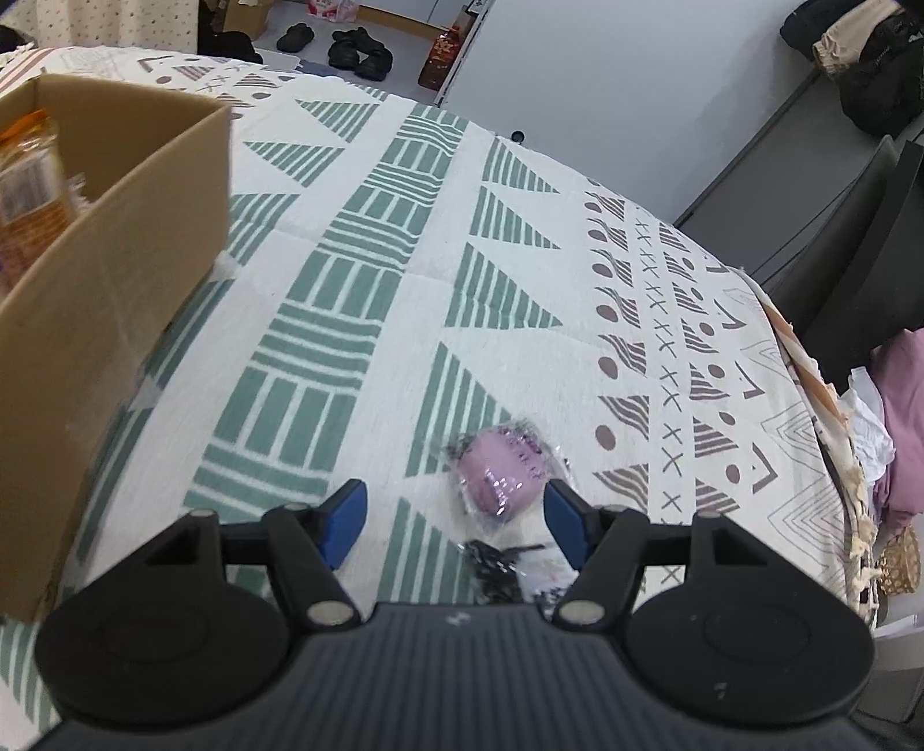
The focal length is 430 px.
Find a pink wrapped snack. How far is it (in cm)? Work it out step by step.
Pixel: (506, 468)
Opposite edges: (481, 428), (528, 508)
Apparent size = sqrt((528 - 481)^2 + (508 - 428)^2) = 93 px
Actual size: about 4.3 cm
Distance from the camera = focal length * actual size / apparent size = 430 * 4.3 / 93 = 19.9 cm
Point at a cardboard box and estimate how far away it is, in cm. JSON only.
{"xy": [99, 301], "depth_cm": 9.3}
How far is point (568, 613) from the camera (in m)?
0.060
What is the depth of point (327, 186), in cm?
25.5
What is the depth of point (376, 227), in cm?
24.8
